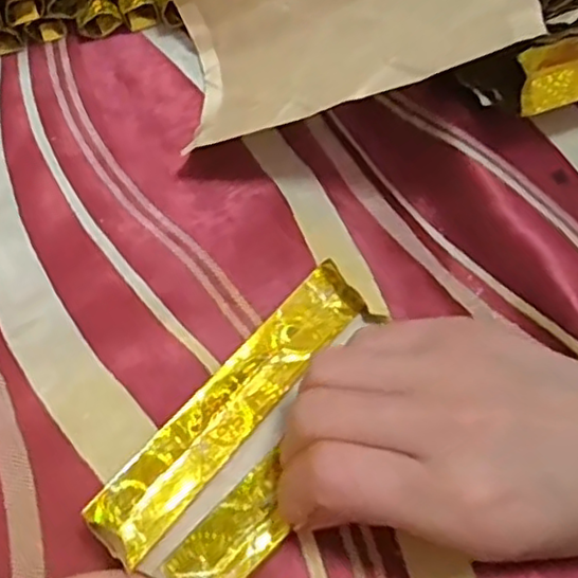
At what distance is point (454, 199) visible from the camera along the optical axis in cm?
32.2

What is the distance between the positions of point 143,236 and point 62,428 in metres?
0.086

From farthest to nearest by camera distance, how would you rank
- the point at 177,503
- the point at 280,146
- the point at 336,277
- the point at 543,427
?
the point at 280,146 → the point at 336,277 → the point at 177,503 → the point at 543,427

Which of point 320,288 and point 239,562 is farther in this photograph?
point 320,288

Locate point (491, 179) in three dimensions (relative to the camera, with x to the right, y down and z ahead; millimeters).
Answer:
(89, -51, 322)

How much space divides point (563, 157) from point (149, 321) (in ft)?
0.654

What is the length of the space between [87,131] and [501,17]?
0.188 meters

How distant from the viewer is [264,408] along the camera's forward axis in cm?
26.1

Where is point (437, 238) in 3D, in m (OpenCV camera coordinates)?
(0.065, -0.024, 0.321)

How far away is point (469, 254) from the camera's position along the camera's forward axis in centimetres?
31.6

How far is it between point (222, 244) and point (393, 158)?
9.5cm

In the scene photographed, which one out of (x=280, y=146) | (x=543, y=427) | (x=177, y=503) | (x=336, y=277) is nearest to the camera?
(x=543, y=427)

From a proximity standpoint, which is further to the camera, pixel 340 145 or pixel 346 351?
pixel 340 145

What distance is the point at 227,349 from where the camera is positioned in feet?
0.918

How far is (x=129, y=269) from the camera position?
284mm

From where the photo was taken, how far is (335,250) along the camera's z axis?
303mm

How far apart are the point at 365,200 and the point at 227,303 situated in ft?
0.270

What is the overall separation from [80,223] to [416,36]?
0.166 metres

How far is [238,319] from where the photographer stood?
28.7cm

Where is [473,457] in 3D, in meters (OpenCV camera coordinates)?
(0.051, 0.047, 0.213)

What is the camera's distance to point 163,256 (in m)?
0.288

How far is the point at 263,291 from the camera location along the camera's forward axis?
29.2 centimetres

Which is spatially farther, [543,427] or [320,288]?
[320,288]
